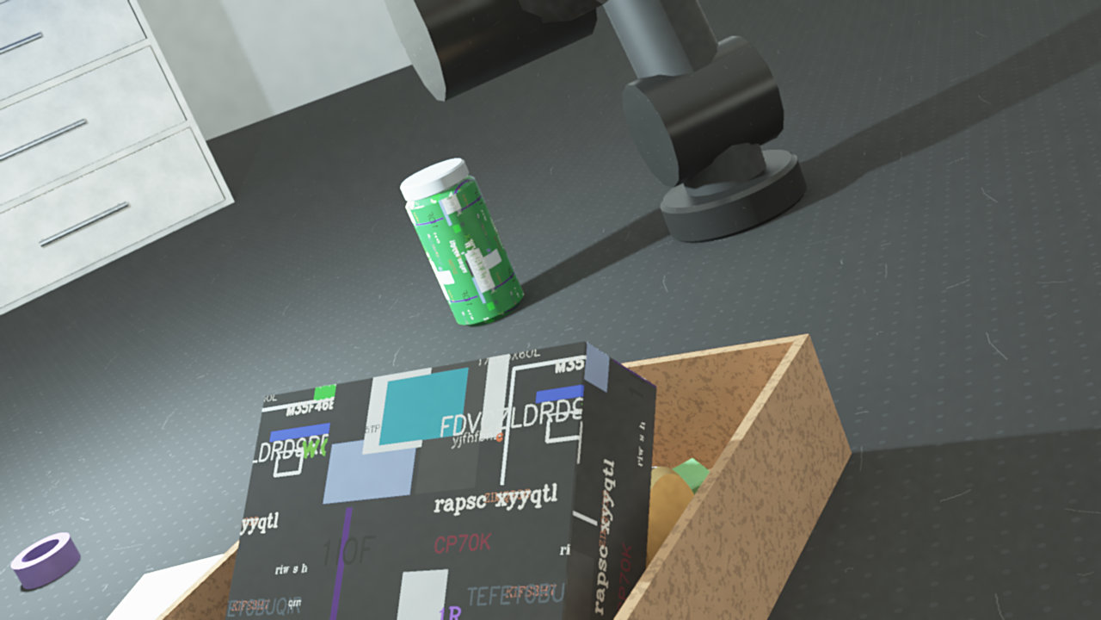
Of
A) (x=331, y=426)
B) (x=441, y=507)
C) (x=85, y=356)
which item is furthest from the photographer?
(x=85, y=356)

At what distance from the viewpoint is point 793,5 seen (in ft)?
6.972

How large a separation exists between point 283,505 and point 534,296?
1.883 feet

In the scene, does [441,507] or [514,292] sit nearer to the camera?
[441,507]

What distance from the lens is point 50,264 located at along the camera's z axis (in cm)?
237.4

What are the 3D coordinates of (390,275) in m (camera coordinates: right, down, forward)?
(-0.180, -0.038, 1.525)

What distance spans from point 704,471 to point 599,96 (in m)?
1.391

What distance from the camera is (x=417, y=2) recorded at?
2.646ft

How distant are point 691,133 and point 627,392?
55.4 centimetres

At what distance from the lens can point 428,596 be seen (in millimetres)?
614

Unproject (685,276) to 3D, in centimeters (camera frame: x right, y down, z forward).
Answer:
(11.3, -2.8, 112.8)

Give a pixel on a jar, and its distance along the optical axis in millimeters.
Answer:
(462, 243), 1190 millimeters

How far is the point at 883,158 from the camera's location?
1215 millimetres

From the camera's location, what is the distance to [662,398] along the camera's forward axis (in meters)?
0.780

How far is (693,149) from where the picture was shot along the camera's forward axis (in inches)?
45.62

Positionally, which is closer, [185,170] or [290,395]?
[290,395]

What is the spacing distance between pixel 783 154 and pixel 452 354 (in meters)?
0.348

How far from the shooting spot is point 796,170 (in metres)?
1.194
